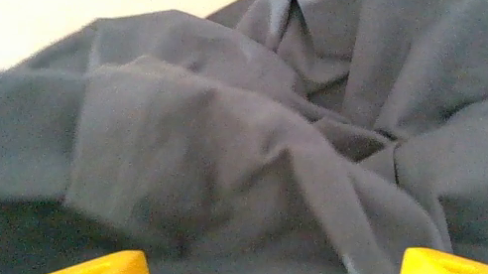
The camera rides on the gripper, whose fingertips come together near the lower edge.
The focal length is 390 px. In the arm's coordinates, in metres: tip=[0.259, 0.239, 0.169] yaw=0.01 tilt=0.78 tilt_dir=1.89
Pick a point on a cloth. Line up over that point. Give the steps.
Cloth: pixel (385, 106)
Going straight down, the gripper lands at: (312, 258)
Error right in the image ~ 0.029 m
Error up in the image ~ 0.066 m
Image right, in the arm's axes = (cos(yaw), sin(yaw)) = (cos(0.01), sin(0.01)) = (1.000, 0.010)
Image up, in the arm's axes = (-sin(yaw), cos(yaw)) = (-0.010, 1.000)
Move = error right * image right + error up * image up = 0.029 * (1.000, 0.010) + 0.066 * (-0.010, 1.000) = (0.028, 0.066) m
Goal = tip + move = (0.259, 0.239) + (0.028, 0.066) = (0.287, 0.305) m
Distance to move = sqrt(0.028**2 + 0.066**2) = 0.072 m
Lined up before the move (within 0.02 m)? 0.072 >= 0.02, so no
